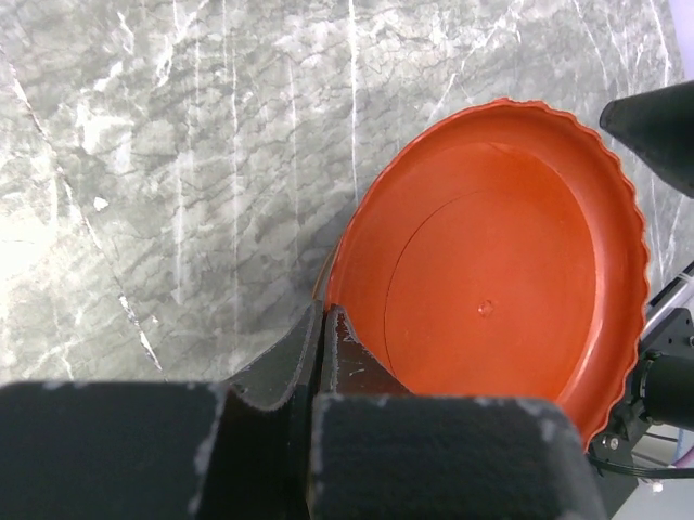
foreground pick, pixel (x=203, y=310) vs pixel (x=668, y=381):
pixel (x=203, y=310)
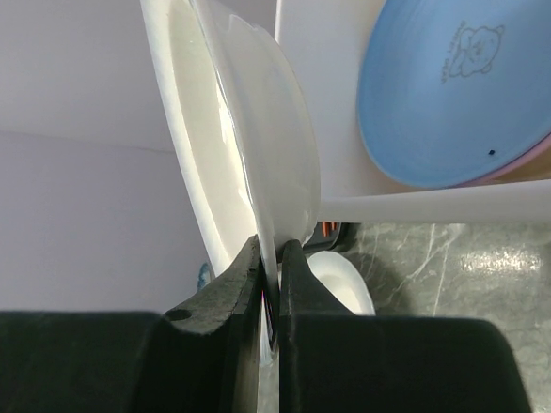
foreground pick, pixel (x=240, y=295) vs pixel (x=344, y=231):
pixel (x=240, y=295)
